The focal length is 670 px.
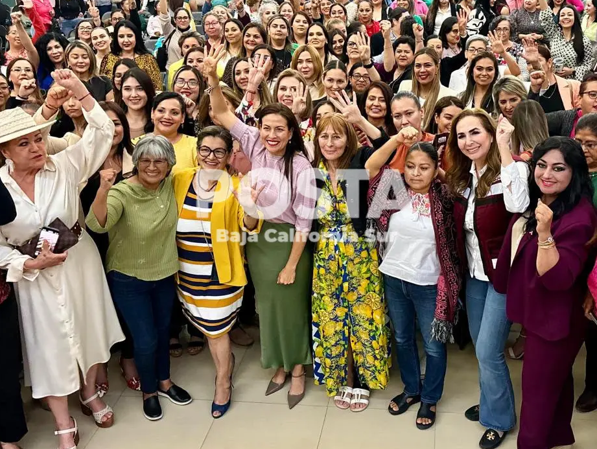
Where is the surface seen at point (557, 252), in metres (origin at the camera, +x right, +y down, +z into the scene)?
(1.03, 0.11, 2.66)

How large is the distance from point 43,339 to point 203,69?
2019mm

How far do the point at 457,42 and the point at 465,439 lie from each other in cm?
370

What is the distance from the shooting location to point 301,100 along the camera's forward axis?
416 cm

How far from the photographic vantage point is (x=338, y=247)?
3478 millimetres

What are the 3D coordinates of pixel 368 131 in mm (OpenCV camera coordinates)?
(372, -496, 3543)

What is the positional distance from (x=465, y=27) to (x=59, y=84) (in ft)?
15.8

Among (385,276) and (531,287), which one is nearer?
(531,287)

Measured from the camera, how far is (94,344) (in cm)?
357

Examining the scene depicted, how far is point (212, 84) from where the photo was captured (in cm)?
394

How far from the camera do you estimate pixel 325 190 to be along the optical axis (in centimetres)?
343

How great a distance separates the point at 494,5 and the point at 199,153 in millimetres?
6167

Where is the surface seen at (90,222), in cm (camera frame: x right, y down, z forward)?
(-102, -1, 331)

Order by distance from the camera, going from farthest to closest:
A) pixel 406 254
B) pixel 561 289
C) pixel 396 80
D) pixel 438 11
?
pixel 438 11
pixel 396 80
pixel 406 254
pixel 561 289

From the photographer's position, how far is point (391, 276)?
3.40 meters

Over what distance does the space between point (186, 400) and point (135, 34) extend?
11.2 ft

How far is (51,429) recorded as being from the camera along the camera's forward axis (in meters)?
3.80

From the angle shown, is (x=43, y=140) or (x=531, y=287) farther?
(x=43, y=140)

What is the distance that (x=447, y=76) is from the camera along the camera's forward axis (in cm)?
569

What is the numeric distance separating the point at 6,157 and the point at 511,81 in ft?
9.21

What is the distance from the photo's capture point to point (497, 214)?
3.02m

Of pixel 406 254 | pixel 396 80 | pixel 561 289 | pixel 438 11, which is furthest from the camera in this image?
pixel 438 11

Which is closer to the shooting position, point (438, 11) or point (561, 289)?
point (561, 289)
